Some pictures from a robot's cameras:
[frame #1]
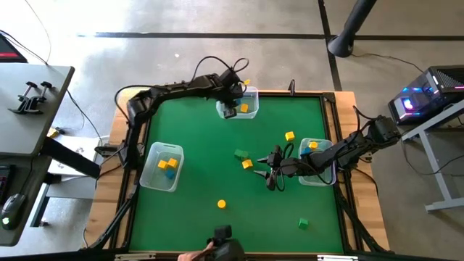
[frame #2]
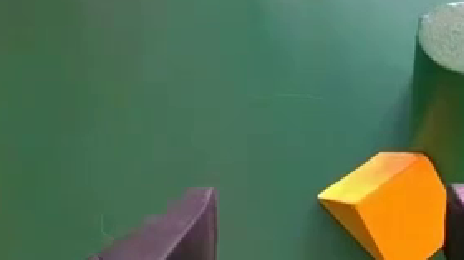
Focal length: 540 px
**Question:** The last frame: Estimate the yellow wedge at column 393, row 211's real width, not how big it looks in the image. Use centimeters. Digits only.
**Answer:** 3.3

